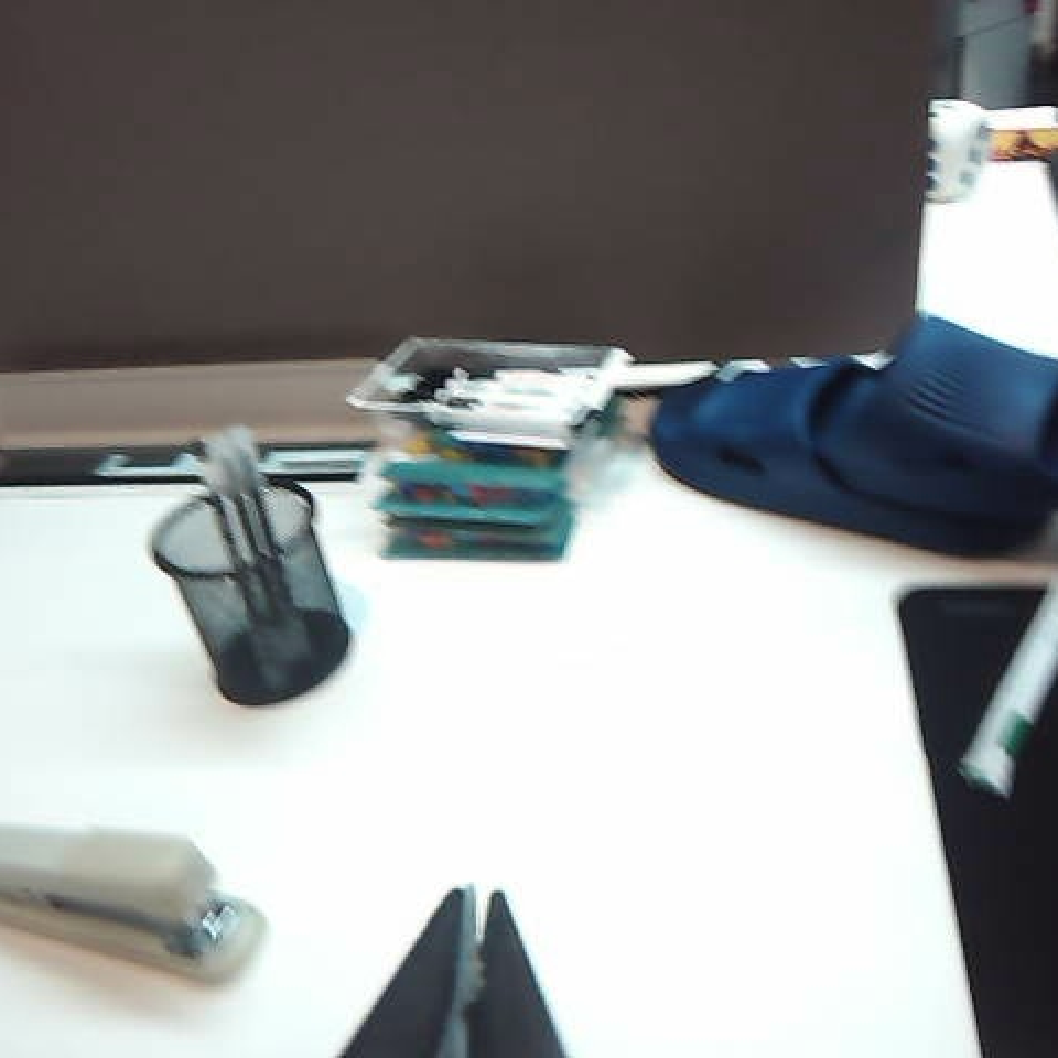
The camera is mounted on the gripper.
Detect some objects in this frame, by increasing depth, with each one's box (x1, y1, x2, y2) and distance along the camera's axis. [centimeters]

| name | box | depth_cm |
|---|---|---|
| black mesh pen holder | [152, 483, 350, 705] | 53.7 |
| clear plastic tray | [348, 337, 630, 447] | 69.1 |

